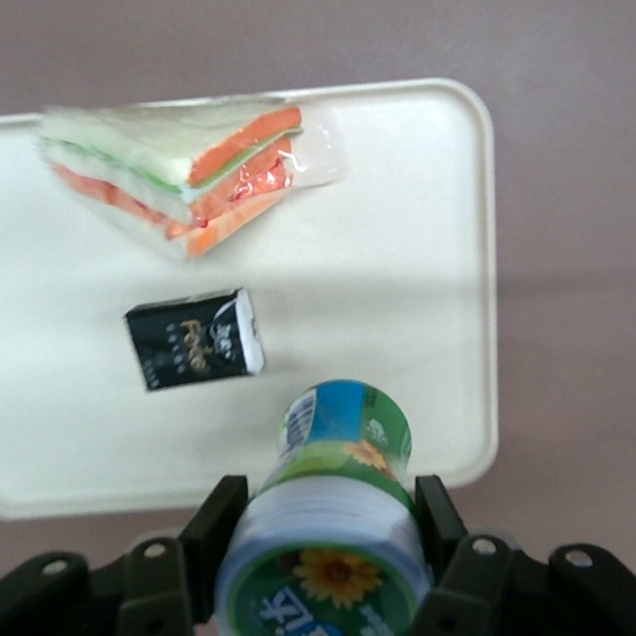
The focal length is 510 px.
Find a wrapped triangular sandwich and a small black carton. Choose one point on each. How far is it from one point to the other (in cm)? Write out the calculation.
Wrapped triangular sandwich: at (191, 164), depth ~ 22.5 cm
Small black carton: at (192, 339), depth ~ 31.3 cm
Offset across the image ~ 8.6 cm
Depth offset = 31.3 - 22.5 = 8.8 cm
Straight-line distance = sqrt(offset across the image**2 + depth offset**2) = sqrt(8.6**2 + 8.8**2) = 12.3 cm
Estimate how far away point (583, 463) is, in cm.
37.1
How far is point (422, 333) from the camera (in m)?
0.343
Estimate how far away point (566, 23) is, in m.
0.296
